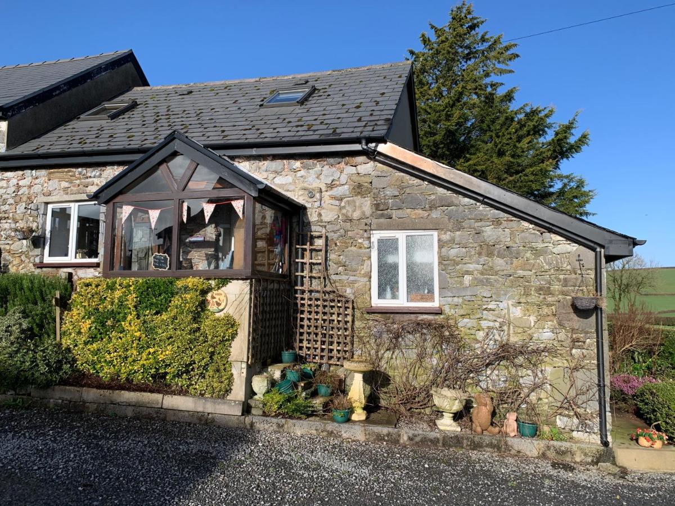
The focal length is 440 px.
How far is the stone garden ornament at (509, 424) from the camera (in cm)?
588.7
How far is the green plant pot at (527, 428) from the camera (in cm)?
585.9
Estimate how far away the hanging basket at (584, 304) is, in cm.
601.2
